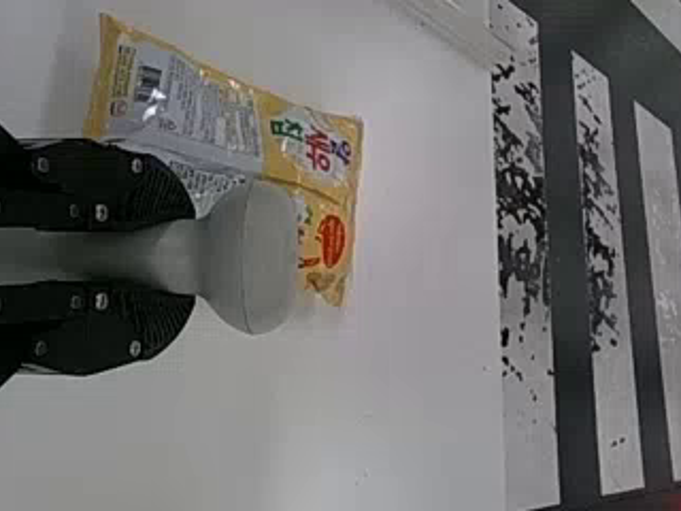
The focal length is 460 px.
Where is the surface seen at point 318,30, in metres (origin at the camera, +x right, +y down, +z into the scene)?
(-0.025, -0.246, 0.503)

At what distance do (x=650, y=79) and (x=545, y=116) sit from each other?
5.104ft

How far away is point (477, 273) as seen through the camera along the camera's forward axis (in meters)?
0.590

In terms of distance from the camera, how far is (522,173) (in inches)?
81.43

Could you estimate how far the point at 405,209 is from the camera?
0.536m

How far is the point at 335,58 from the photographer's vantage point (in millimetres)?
510

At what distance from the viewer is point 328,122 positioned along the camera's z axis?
42.4 cm

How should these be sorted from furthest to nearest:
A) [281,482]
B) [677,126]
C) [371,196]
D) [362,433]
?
[677,126] > [371,196] > [362,433] > [281,482]

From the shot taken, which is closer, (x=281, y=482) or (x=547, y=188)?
(x=281, y=482)

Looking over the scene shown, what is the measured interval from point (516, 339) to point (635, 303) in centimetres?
111.5

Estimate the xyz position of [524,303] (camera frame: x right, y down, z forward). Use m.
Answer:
(0.760, 0.198, 1.914)

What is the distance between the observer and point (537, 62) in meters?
2.308

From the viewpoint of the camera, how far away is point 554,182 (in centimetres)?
221.3

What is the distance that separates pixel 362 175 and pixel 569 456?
1933 millimetres

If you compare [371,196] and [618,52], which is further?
[618,52]

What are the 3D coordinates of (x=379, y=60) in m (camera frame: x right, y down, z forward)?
(0.047, -0.234, 0.551)

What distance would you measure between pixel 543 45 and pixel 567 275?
1202 mm

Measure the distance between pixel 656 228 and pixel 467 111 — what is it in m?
2.816

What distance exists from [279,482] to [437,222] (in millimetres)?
335

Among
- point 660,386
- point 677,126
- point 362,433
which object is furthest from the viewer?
point 677,126

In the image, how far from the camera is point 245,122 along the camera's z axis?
372mm

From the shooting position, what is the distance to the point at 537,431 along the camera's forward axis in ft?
5.995
